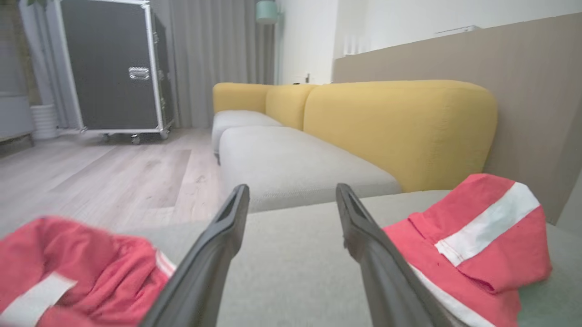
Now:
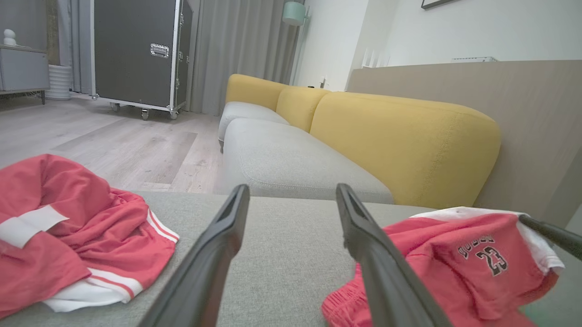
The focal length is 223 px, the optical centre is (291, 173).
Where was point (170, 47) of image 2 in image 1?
[149, 67]
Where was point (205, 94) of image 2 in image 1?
[192, 108]
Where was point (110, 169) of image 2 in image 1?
[111, 202]
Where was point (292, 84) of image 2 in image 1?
[277, 83]
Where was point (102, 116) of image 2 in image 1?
[94, 148]
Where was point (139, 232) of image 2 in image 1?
[151, 280]
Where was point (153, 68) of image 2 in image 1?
[135, 92]
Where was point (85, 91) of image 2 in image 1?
[72, 125]
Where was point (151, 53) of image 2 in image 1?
[131, 77]
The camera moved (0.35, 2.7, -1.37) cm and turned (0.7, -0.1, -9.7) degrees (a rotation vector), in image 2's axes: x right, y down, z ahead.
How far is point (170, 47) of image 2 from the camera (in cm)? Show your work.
Match in image 1: (149, 67)
Lens distortion: small
Without the rotation = (149, 67) rotated by (-0.7, 0.1, 9.7) degrees = (170, 48)
Disparity in y = 48 − 47 = 1 px, too small to triangulate
Depth by eye ≈ 205.9 cm
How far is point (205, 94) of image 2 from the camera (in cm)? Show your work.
Match in image 1: (192, 108)
Lens distortion: small
Without the rotation = (192, 108) rotated by (-0.7, 0.1, 9.7) degrees = (205, 95)
Disparity in y = 95 − 94 = 1 px, too small to triangulate
Depth by eye ≈ 325.4 cm
